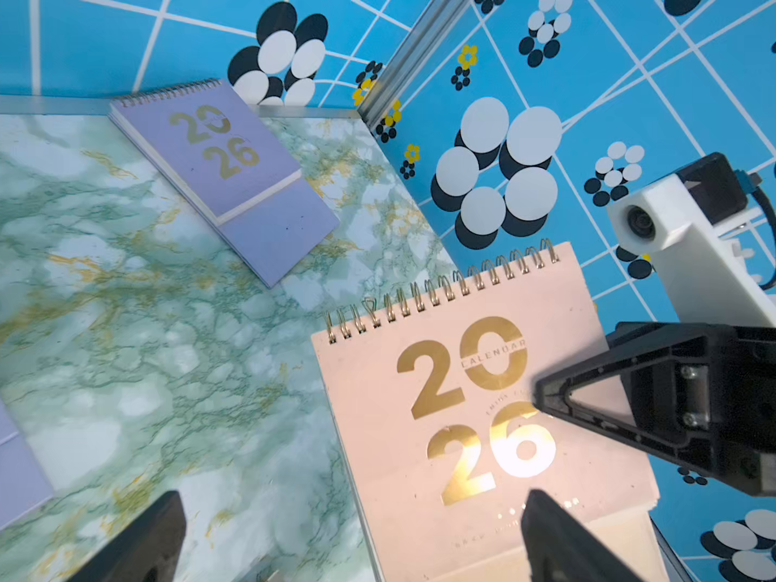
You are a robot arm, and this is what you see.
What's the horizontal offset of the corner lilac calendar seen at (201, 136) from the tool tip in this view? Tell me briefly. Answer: Best guess: 0.15 metres left.
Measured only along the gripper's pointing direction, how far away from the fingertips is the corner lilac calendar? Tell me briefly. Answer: Something like 0.34 metres.
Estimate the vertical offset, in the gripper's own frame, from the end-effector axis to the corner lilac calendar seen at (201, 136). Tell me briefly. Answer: The gripper should go 0.06 metres up.
